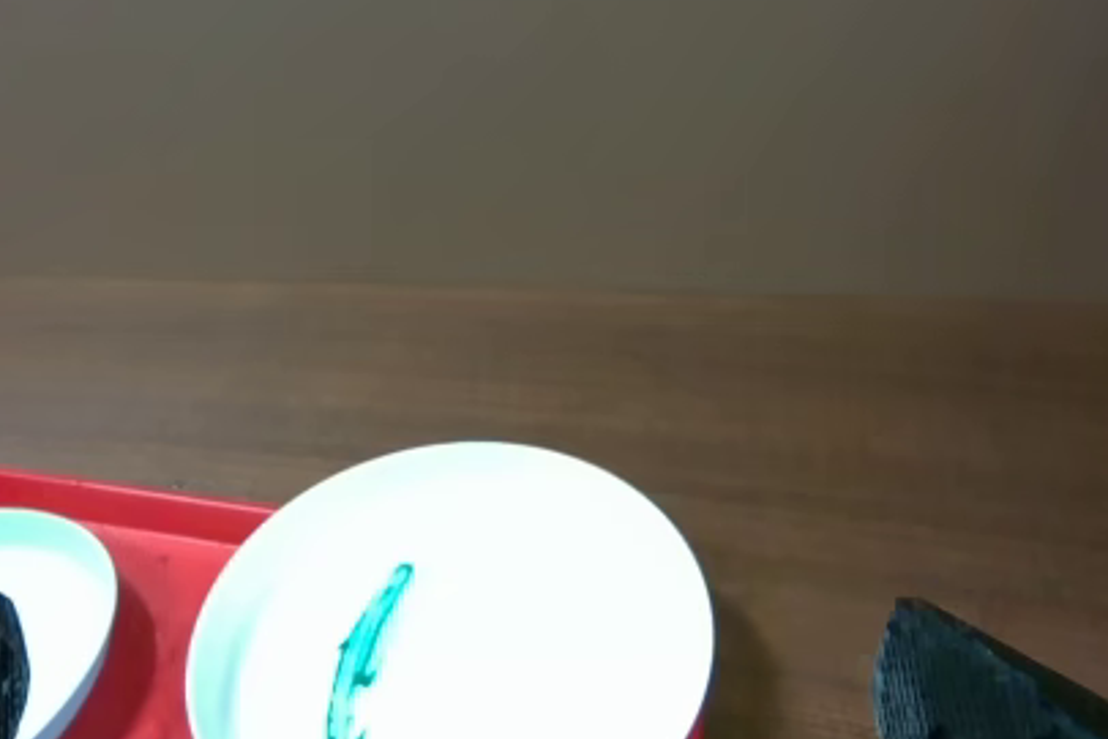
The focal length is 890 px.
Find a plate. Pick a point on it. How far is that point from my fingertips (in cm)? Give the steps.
Where the fingertips would meet: at (448, 638), depth ≈ 9.5 cm
Plate: at (448, 655), depth ≈ 32.3 cm
Forward = object depth − fingertip depth = 32.3 − 9.5 = 22.8 cm
Right of the fingertips ≈ 0.0 cm
Down from the fingertips ≈ 9.0 cm
Total distance = √(forward² + right² + down²) = √(22.8² + 0.0² + 9.0²) = 24.5 cm
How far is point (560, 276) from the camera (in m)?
0.642
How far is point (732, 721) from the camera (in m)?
0.299
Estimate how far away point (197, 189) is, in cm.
69.7
